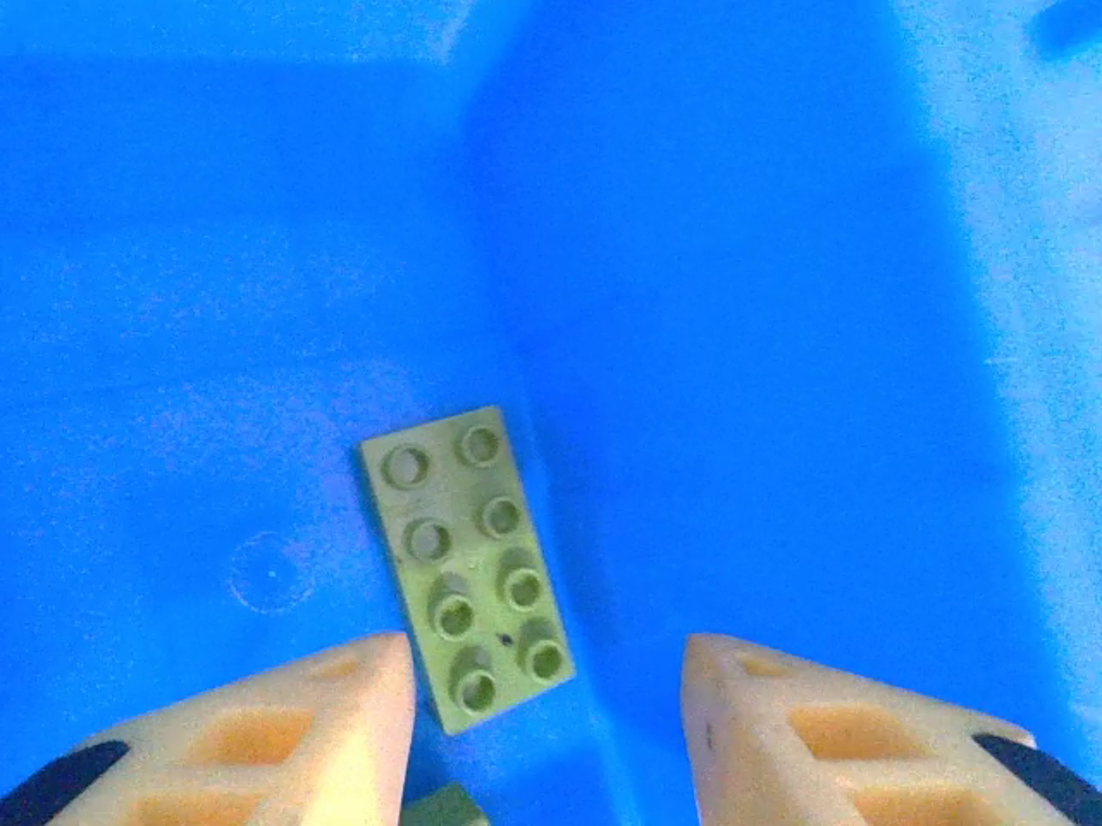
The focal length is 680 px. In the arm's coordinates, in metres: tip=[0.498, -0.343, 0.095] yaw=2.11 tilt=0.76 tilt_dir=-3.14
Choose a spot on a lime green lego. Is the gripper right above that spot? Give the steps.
Lime green lego: pixel (465, 565)
Going straight down, the gripper lands at: (436, 629)
Gap right in the picture ≈ 0.007 m
Gap up in the picture ≈ 0.012 m
Picture right, in the arm's axes = (cos(yaw), sin(yaw)) = (cos(2.11), sin(2.11)) = (-0.513, 0.858)
Picture up, in the arm's axes = (-sin(yaw), cos(yaw)) = (-0.858, -0.513)
Move = gap right × picture right + gap up × picture up = 0.007 × (-0.513, 0.858) + 0.012 × (-0.858, -0.513) = (-0.014, 0.000) m
New position = tip + move = (0.498, -0.343) + (-0.014, 0.000) = (0.484, -0.343) m
Distance to move = √((-0.014)² + 0.000²) = 0.014 m
Lined up (within 0.02 m)? 0.014 < 0.02, so yes
